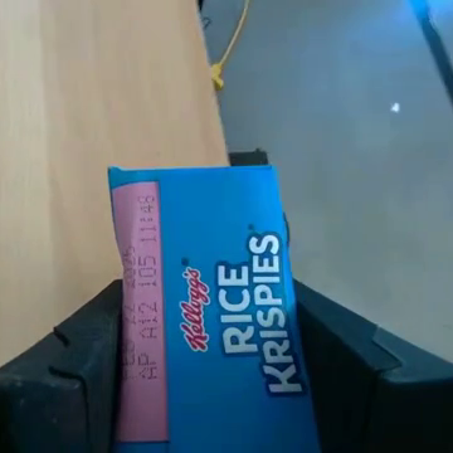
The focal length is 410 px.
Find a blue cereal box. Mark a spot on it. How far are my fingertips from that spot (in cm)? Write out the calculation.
Where the fingertips would meet: pixel (207, 296), depth ≈ 10.9 cm
Blue cereal box: pixel (215, 383), depth ≈ 8.2 cm
Ahead = object depth - fingertip depth = 8.2 - 10.9 = -2.7 cm
Right of the fingertips ≈ -0.1 cm
Down from the fingertips ≈ 1.3 cm
Distance = √(ahead² + right² + down²) = √((-2.7)² + (-0.1)² + 1.3²) = 3.0 cm
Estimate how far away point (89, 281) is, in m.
0.219
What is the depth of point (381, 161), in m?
1.467
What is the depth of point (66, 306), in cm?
21.4
